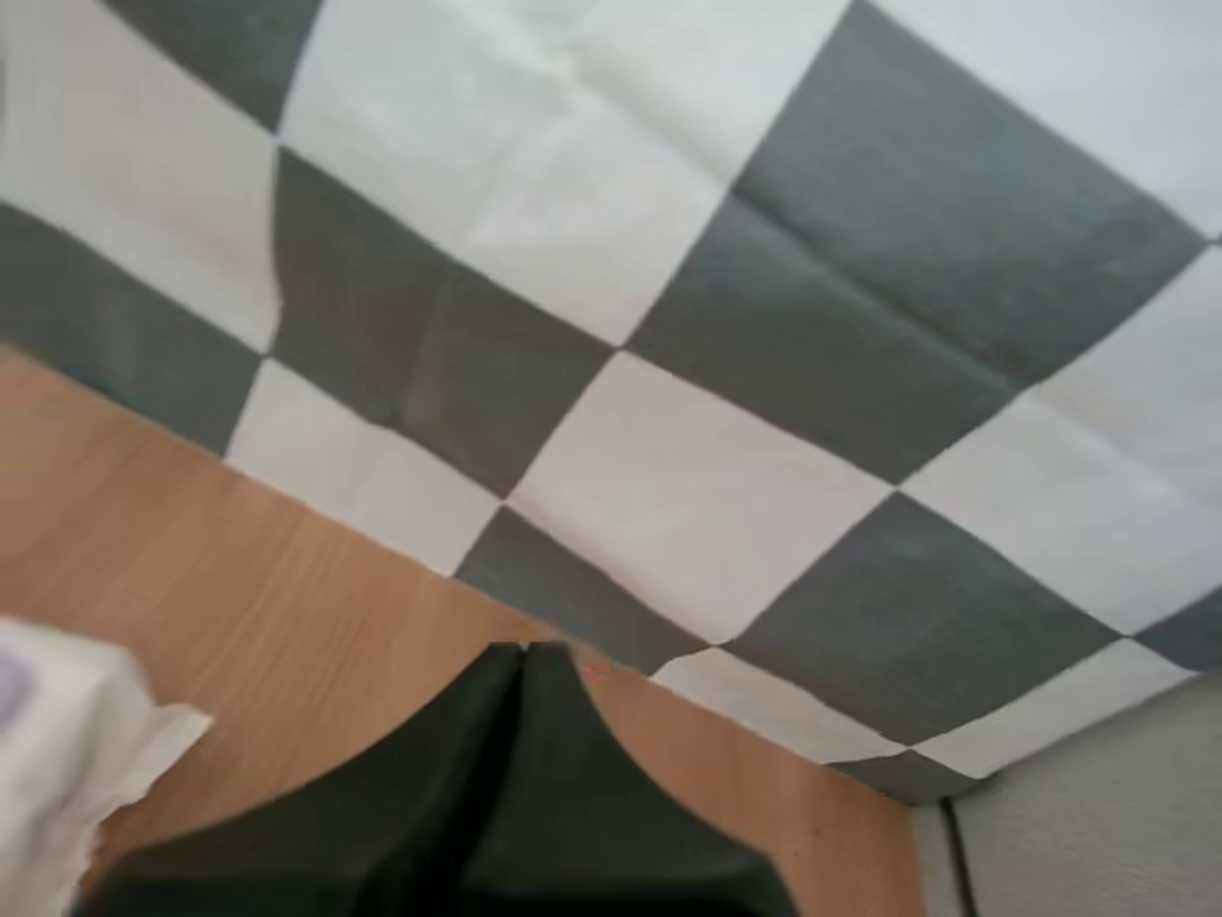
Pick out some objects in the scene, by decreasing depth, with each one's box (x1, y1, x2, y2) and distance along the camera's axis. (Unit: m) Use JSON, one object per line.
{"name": "checkered cloth", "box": [0, 0, 1222, 800], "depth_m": 0.318}
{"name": "white plastic package", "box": [0, 619, 212, 917], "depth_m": 0.277}

